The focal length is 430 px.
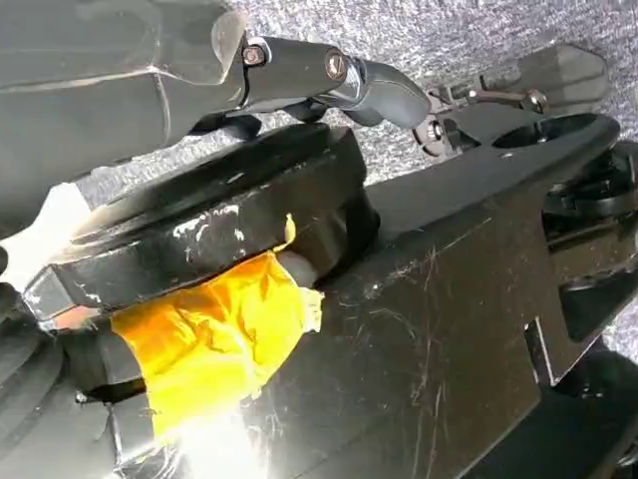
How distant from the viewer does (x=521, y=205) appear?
0.12m

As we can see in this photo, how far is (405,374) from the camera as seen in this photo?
0.11m

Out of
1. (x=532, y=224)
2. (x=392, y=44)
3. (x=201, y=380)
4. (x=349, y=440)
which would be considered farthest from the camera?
(x=392, y=44)

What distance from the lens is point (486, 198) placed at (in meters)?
0.12

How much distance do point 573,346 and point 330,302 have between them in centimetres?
9.7

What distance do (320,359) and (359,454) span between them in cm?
2.7

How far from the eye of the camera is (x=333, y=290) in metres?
0.10

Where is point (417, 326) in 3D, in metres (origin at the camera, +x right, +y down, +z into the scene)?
(0.024, 0.022, 0.107)

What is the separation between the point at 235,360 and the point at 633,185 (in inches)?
5.64

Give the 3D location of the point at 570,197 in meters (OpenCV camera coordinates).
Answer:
(0.089, -0.015, 0.152)

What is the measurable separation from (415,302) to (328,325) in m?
0.02

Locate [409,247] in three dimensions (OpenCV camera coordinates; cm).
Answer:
(2.2, 0.2, 10.7)

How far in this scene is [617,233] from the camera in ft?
0.45

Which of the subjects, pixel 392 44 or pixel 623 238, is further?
pixel 392 44

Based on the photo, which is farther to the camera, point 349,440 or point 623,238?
point 623,238

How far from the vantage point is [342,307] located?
0.10 m

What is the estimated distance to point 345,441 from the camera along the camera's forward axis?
0.325 ft

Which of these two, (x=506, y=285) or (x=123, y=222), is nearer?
(x=123, y=222)

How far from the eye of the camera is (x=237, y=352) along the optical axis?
0.08 metres

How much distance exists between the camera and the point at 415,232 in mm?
111

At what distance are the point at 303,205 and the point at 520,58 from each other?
1.183ft

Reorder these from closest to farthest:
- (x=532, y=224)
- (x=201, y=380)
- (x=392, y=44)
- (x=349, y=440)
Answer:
1. (x=201, y=380)
2. (x=349, y=440)
3. (x=532, y=224)
4. (x=392, y=44)

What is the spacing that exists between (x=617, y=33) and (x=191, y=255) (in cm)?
39.9
